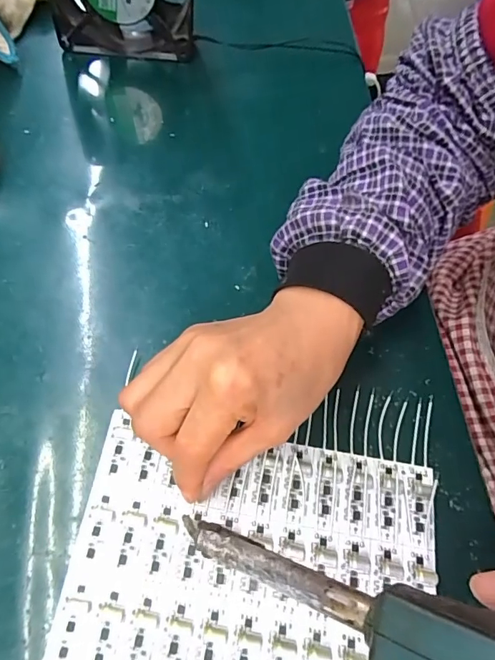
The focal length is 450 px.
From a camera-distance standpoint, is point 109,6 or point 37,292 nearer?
point 37,292

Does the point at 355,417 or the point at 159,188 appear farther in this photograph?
the point at 159,188

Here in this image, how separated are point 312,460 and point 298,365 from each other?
82 millimetres

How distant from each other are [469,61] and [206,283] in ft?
0.672

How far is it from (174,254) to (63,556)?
210 mm

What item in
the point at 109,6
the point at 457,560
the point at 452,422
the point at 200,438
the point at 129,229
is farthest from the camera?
the point at 109,6

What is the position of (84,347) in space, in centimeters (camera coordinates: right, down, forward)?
(-10.8, 1.2, 28.9)

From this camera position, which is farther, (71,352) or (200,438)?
(71,352)

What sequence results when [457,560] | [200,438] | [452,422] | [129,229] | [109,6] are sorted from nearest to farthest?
[200,438]
[457,560]
[452,422]
[129,229]
[109,6]

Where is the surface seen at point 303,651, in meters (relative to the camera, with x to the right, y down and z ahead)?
(0.028, 0.165, 0.225)

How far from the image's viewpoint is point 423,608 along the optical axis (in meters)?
0.145

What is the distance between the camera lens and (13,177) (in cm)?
34.3

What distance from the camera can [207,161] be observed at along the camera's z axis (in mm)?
375

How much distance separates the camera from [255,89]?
424 millimetres

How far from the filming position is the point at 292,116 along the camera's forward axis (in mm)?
410

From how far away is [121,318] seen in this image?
0.302 metres

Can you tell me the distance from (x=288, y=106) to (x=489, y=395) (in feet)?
0.969

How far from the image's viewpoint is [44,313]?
0.297 metres

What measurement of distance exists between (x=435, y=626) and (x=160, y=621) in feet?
0.474

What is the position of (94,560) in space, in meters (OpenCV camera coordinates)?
(-0.083, 0.125, 0.232)

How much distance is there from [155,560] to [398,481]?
14.7cm

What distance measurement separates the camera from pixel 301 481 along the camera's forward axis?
0.267 meters

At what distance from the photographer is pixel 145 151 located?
36.9 cm
